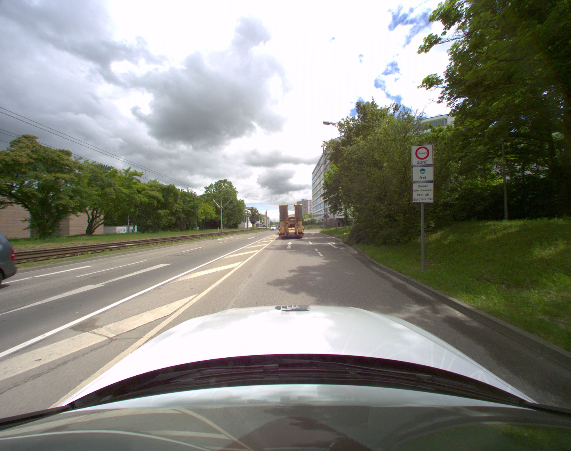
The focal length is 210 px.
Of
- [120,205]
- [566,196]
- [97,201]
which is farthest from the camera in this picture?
[120,205]

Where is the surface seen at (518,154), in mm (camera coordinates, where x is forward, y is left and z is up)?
(16335, -17526, 5225)

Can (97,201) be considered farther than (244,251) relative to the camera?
Yes

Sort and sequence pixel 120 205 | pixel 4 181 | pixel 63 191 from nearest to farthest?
pixel 4 181
pixel 63 191
pixel 120 205

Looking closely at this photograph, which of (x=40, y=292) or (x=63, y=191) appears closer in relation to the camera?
(x=40, y=292)

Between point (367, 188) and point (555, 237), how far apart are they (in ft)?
20.9

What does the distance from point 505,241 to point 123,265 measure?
13340 millimetres

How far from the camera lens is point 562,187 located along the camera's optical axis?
12534mm

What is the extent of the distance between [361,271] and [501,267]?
335 centimetres

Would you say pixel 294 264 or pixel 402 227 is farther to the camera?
pixel 402 227

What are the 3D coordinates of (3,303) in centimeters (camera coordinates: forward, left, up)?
(443, 594, -163)

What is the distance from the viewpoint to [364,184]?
10.9m

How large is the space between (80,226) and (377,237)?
164 ft

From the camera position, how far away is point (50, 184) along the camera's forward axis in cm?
1699

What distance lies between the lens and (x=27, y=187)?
52.5 ft

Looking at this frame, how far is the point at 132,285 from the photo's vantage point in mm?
5553

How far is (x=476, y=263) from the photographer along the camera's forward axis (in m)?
5.85

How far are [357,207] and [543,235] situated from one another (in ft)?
24.8

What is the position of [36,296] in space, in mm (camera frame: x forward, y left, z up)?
(4881, 5791, -1627)

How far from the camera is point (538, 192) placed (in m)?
13.9

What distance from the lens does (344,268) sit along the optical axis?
23.8 feet

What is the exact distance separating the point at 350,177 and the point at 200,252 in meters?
9.43

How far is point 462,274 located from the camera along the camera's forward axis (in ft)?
17.6
